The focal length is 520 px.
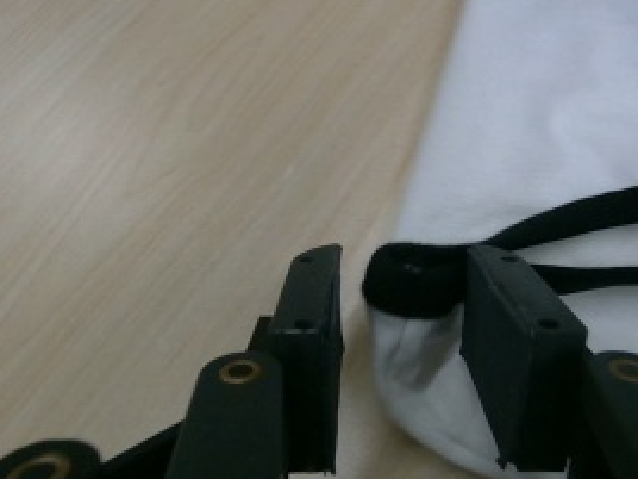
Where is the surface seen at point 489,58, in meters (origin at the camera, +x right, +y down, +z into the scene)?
(0.047, -0.050, 0.138)

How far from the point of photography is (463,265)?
0.095 m

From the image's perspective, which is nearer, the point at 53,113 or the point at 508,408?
the point at 508,408

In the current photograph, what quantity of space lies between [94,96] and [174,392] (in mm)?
102

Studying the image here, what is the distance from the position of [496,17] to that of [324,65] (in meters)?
0.051

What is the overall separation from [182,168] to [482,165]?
0.276 feet

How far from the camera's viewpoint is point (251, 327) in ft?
0.419

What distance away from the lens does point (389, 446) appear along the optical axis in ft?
0.357

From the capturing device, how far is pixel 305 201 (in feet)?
0.450

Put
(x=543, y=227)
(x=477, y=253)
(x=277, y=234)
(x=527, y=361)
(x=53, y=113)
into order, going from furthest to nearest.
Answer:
(x=53, y=113), (x=277, y=234), (x=543, y=227), (x=477, y=253), (x=527, y=361)

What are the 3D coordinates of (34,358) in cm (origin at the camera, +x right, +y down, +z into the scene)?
(-7.5, 3.2, 14.1)

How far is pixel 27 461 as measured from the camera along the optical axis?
0.058m

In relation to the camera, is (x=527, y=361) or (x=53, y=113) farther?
(x=53, y=113)

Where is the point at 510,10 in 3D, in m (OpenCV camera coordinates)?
(0.054, -0.065, 0.143)

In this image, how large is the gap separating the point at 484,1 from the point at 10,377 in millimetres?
166

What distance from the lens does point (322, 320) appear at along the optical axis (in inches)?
2.91

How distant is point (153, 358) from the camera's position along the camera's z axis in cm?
13.2

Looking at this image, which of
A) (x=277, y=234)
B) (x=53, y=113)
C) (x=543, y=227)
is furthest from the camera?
(x=53, y=113)

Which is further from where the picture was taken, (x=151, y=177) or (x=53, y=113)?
(x=53, y=113)

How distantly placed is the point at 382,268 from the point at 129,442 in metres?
0.076

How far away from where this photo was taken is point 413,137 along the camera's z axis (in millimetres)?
136

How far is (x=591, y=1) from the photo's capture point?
0.137 metres
